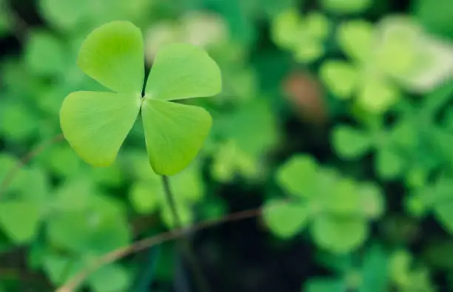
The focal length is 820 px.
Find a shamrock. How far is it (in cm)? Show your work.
Location: (128, 100)
Edge pixels: (67, 96), (217, 93)
Size in the image = sqrt((217 - 67)^2 + (96 - 93)^2) = 150 px
Physical size: about 2.6 cm
Distance from the camera = focal length * physical size / size in the image = 820 * 2.6 / 150 = 14.2 cm
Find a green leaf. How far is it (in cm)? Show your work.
Location: (89, 231)
Edge pixels: (47, 230), (129, 232)
Size in the image = sqrt((129 - 47)^2 + (232 - 230)^2) = 82 px
Physical size: about 1.9 cm
Distance from the camera = focal length * physical size / size in the image = 820 * 1.9 / 82 = 19.0 cm
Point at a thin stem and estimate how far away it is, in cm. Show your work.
Location: (171, 201)
Edge pixels: (163, 175), (179, 228)
Size in the image = sqrt((179 - 163)^2 + (228 - 175)^2) = 55 px
Physical size: about 1.1 cm
Distance from the camera = focal length * physical size / size in the image = 820 * 1.1 / 55 = 16.4 cm
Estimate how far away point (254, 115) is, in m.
0.21
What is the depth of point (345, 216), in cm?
18.9
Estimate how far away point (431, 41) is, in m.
0.21
